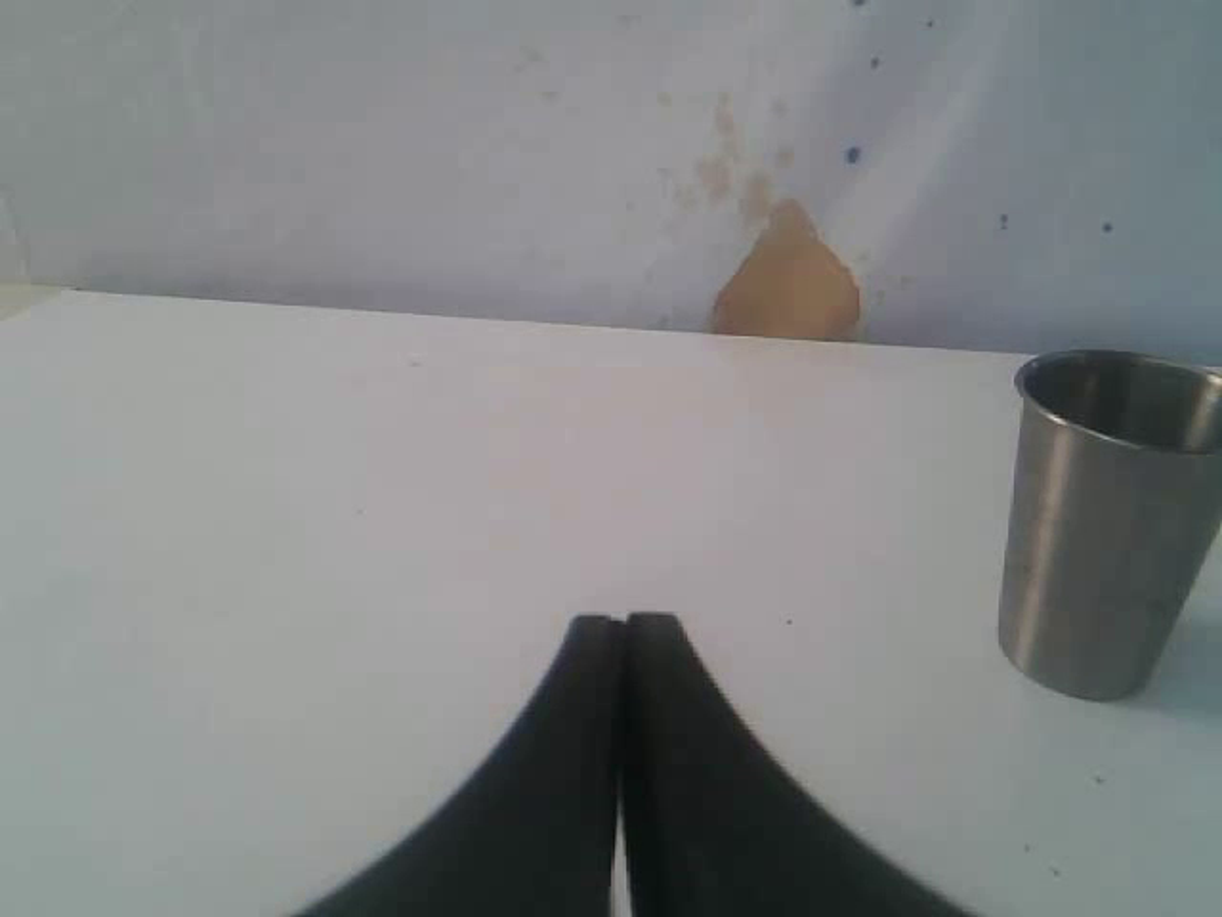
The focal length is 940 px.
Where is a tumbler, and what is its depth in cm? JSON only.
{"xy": [1106, 520], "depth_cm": 32.7}
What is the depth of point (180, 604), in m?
0.402
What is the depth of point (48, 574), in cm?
41.9
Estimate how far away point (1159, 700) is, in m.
0.365
